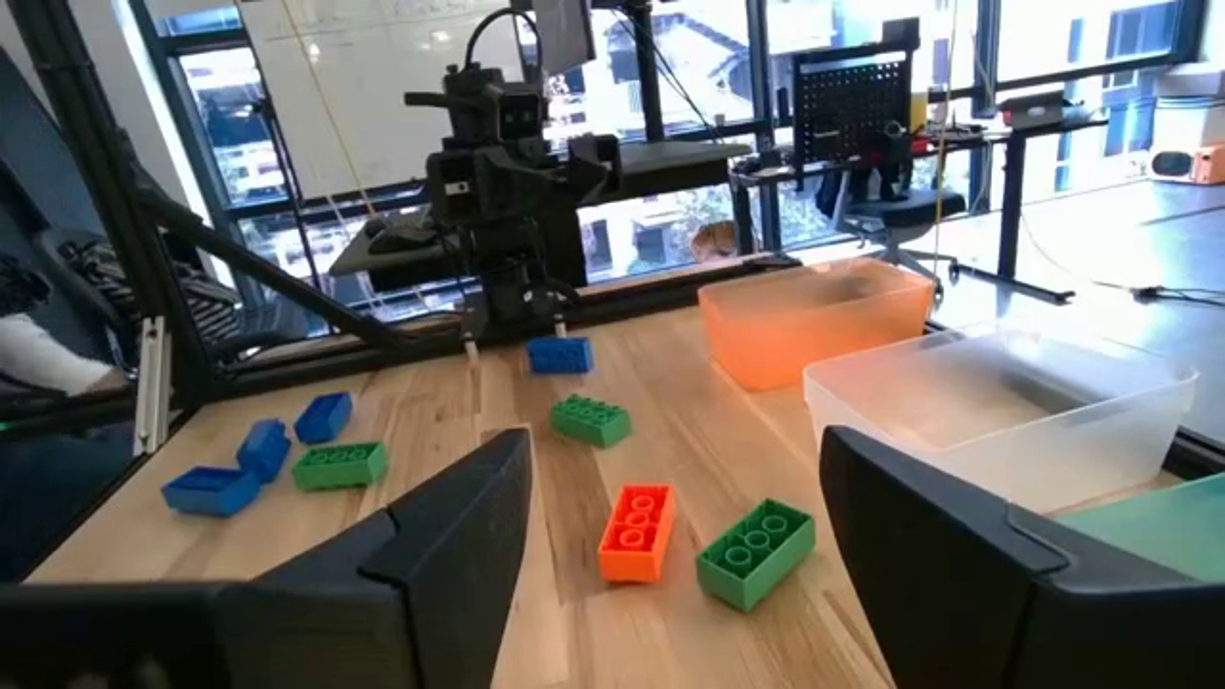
Is the red-orange block at [636, 533] less than 6.1 centimetres wide from edge to edge? Yes
Is a finger opening of 1 centimetre too small for the green block at [768, 544]? Yes
